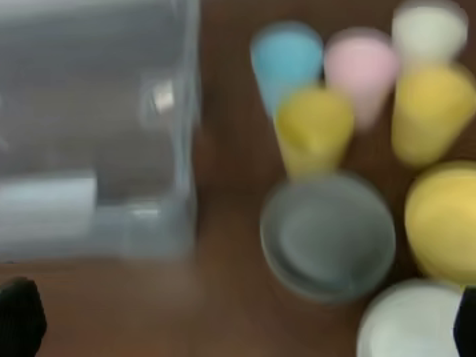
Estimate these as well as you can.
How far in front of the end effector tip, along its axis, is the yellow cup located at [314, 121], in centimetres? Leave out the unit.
34.5
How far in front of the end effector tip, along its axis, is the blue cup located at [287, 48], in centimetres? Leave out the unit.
41.9
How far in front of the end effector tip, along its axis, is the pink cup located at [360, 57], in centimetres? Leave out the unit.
40.3
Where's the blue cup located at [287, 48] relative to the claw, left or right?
right
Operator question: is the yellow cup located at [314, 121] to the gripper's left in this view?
No
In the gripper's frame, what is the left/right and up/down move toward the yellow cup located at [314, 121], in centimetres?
right 7.0, down 7.5
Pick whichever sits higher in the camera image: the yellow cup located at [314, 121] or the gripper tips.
The yellow cup located at [314, 121]
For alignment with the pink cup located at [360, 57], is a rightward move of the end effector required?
Yes
